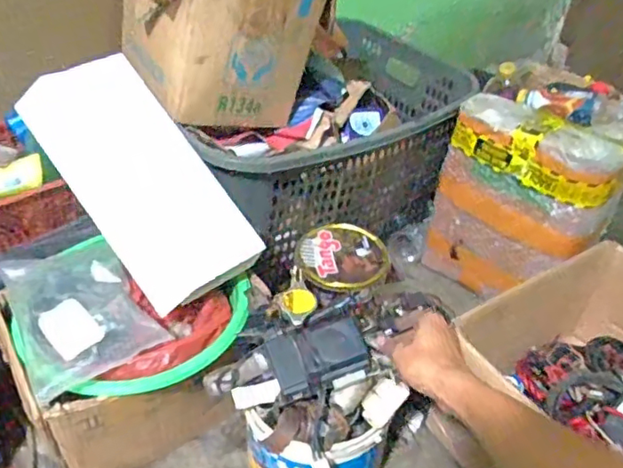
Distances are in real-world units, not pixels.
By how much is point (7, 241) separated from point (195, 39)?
359 millimetres

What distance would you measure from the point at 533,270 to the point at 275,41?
555mm

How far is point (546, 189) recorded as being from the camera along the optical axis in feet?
2.83

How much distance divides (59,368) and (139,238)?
177 millimetres

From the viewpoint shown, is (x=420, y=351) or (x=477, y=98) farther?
(x=477, y=98)

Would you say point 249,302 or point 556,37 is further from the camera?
point 556,37

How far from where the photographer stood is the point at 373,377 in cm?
63.1

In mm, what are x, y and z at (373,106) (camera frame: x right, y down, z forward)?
(110, -224, 1000)

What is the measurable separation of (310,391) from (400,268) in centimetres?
56.5

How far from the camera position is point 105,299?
0.70 m

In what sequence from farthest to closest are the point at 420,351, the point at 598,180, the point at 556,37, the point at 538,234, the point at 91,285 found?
the point at 556,37
the point at 538,234
the point at 598,180
the point at 91,285
the point at 420,351

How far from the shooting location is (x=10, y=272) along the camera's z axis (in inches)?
28.57

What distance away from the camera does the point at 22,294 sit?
2.267ft

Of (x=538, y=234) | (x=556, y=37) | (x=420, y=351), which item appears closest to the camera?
(x=420, y=351)

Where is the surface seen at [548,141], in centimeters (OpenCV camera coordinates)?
(36.5, -14.3, 86.2)

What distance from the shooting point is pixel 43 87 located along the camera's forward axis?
0.75 meters

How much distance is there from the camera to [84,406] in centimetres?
63.1

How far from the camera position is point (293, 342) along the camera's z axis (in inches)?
24.12

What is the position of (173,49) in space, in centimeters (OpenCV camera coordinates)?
(-18.5, -24.9, 77.9)

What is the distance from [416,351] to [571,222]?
18.46 inches

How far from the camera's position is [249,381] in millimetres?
634

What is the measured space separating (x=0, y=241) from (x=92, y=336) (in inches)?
8.77

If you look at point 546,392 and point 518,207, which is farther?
point 518,207
